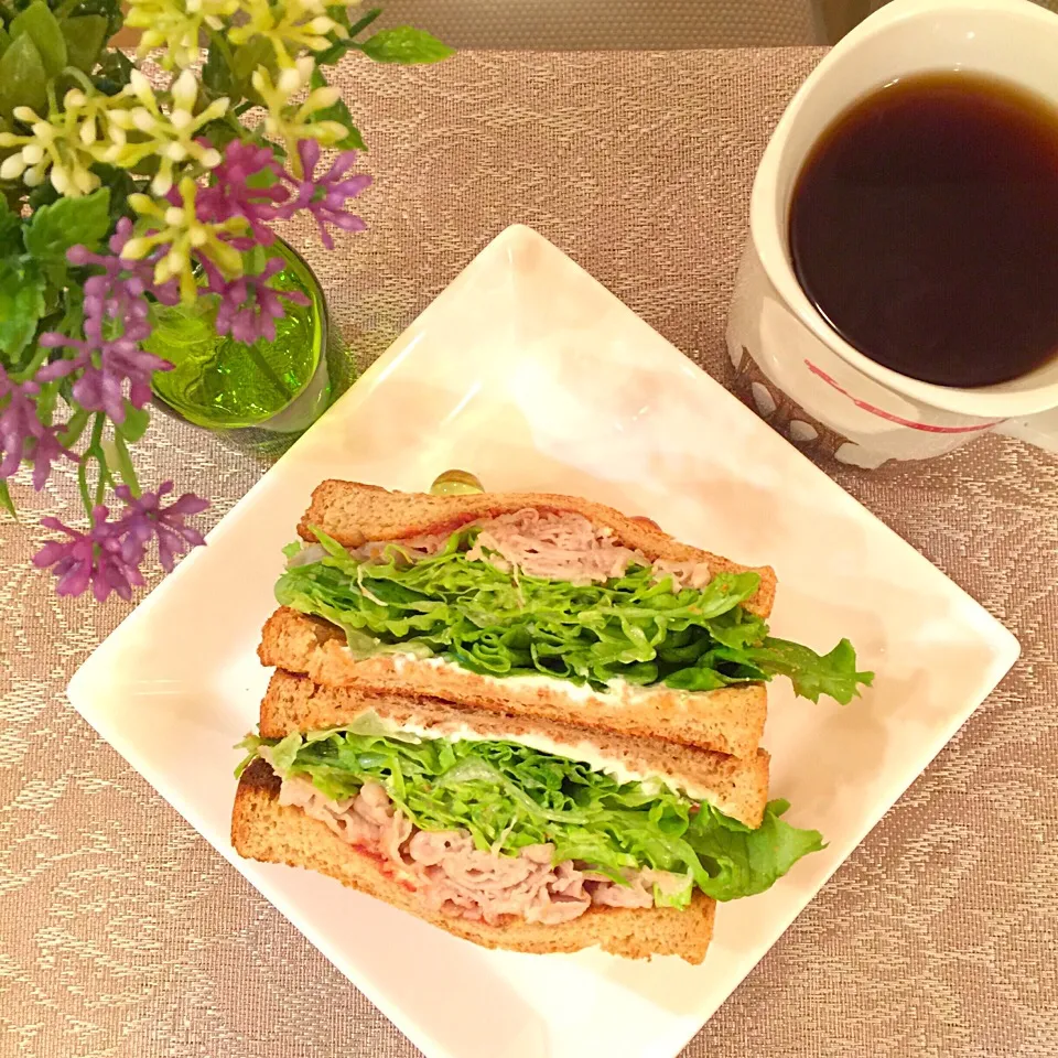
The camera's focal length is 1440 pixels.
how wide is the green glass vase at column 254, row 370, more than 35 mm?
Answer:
Yes.
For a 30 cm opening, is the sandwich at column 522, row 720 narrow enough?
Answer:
Yes.
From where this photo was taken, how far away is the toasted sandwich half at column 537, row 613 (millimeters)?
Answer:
Approx. 366 mm.
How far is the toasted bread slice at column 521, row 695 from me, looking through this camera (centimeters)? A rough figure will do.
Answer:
Approx. 37 cm.
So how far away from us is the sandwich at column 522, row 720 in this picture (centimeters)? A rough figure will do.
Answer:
Approx. 38 cm.
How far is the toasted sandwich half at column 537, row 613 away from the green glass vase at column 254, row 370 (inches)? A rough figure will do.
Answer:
Approx. 4 in.
